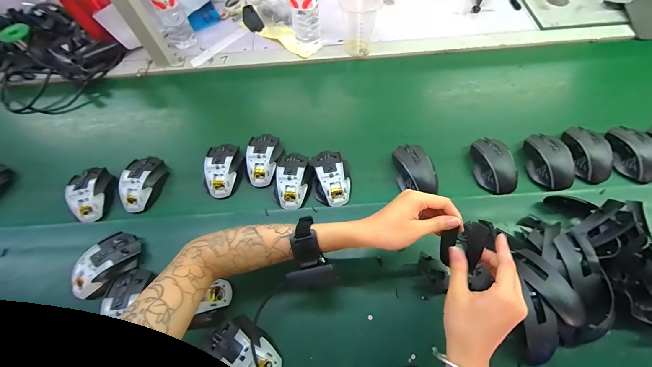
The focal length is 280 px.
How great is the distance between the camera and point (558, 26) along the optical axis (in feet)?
2.31

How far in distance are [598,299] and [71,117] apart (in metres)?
1.14

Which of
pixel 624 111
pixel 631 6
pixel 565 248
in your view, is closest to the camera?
pixel 565 248

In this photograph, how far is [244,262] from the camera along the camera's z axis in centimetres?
37.5

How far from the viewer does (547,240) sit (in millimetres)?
444

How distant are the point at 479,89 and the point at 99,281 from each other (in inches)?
33.18

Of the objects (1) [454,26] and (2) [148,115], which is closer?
(2) [148,115]

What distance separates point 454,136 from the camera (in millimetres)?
598

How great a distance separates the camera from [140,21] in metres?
0.63

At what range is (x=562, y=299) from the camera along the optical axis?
1.286 feet

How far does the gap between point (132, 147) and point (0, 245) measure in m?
0.29

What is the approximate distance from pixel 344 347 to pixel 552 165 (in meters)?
0.49

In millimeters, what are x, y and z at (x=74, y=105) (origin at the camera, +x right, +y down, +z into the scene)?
(-644, -199, 716)

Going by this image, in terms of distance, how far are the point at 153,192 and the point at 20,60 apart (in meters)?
0.60

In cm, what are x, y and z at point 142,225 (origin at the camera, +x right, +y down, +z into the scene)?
(-35.6, 8.2, 54.3)

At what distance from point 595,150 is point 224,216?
71.3 centimetres

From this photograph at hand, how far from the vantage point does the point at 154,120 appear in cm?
67.6

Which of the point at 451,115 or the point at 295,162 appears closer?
the point at 295,162

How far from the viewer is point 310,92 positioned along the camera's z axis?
0.79 metres

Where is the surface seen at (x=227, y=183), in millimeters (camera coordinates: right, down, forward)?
(-192, 0, 545)

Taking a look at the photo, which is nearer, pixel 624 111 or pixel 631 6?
pixel 624 111

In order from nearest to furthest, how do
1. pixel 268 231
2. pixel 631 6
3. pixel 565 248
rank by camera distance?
pixel 268 231 → pixel 565 248 → pixel 631 6

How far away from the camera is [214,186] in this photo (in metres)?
0.55
